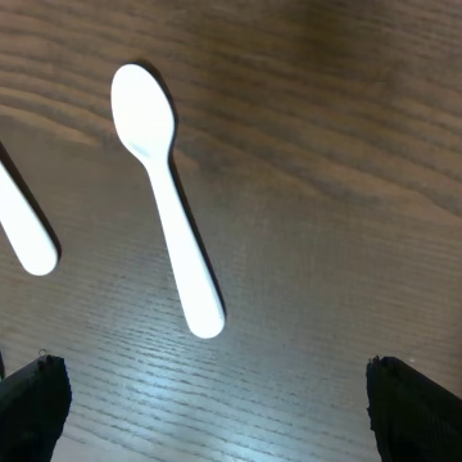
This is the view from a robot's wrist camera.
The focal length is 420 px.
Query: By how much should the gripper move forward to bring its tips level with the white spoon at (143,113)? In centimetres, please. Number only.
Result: 16.9
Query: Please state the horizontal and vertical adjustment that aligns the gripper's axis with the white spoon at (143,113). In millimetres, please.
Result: 39 left, 29 up
